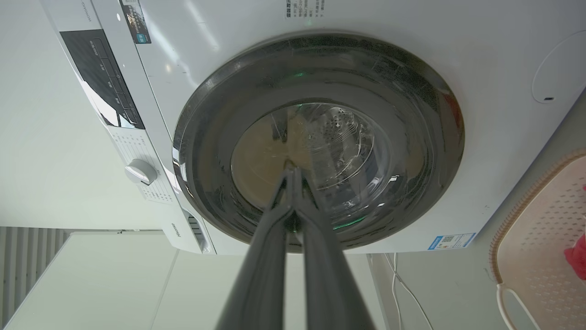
1. Quick sanity check: point [250, 35] more than 20 centimetres out from the camera?
A) Yes
B) No
A
2. Estimate the distance that separates point [334, 27] and point [528, 155].
A) 17.7 centimetres
B) 46.8 centimetres
C) 76.1 centimetres
D) 28.8 centimetres
B
3. Camera-to-point [409, 114] range?
A) 71.5 centimetres
B) 154.5 centimetres
C) 15.3 centimetres
D) 33.1 centimetres
D
4. Farther one, point [352, 186] or point [334, 27]?
A) point [352, 186]
B) point [334, 27]
A
5. delta depth point [450, 219] vs point [528, 155]?
A) 5.0 centimetres
B) 10.2 centimetres
B
6. the camera and point [182, 126] more than 30 centimetres apart?
A) Yes
B) No
A
